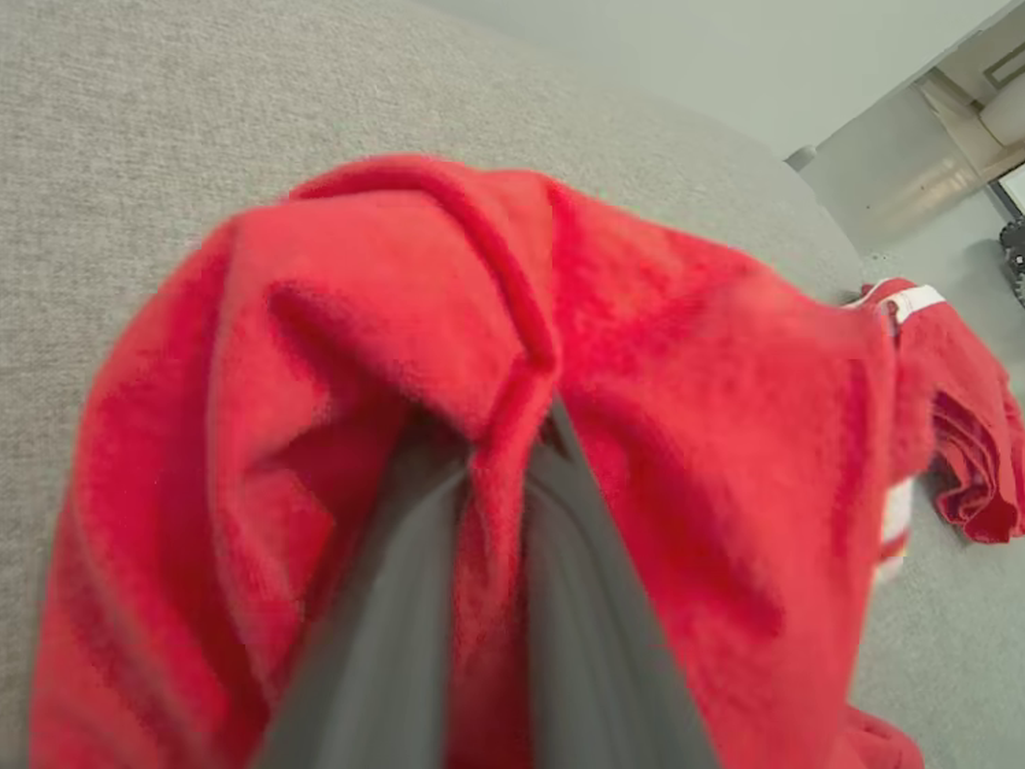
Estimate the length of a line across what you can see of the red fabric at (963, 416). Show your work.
Actual size ≈ 12.8 cm
Edge pixels: (918, 310), (1015, 537)
Apparent size = √((1015 - 918)² + (537 - 310)²) = 247 px
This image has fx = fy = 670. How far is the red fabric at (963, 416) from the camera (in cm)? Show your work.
Depth = focal length × actual size / apparent size = 670 × 12.8 / 247 = 34.7 cm
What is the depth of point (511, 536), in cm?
7.4
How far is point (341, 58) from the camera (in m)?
0.25
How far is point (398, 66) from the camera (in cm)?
27.3
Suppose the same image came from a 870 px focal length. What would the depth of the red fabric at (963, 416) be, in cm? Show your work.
Depth = focal length × actual size / apparent size = 870 × 12.8 / 247 = 45.1 cm
